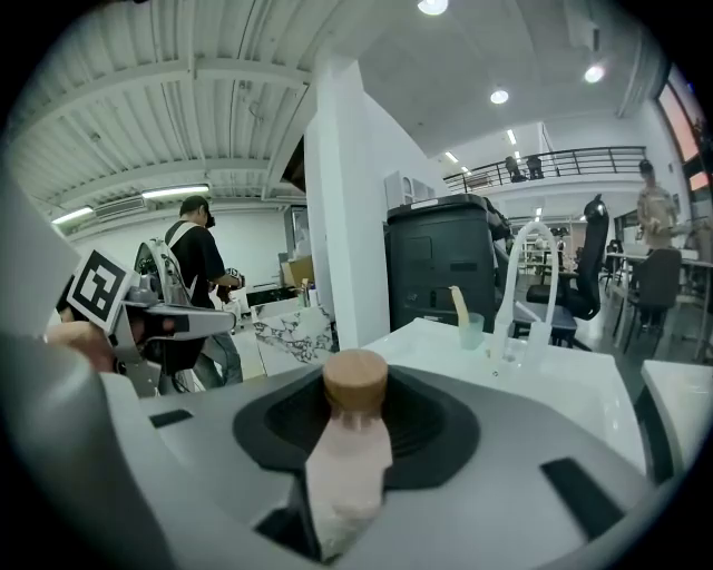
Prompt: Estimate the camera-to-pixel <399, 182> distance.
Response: 1.85 m

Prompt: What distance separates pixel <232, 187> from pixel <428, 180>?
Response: 3.57 m

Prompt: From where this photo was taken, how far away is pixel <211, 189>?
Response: 2.29 m

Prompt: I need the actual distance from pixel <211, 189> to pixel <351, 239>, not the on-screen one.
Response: 3.45 m

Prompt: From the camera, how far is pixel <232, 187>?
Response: 2.49 m

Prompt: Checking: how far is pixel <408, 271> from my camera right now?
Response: 0.86 m

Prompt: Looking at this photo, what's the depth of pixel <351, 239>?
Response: 0.75 m

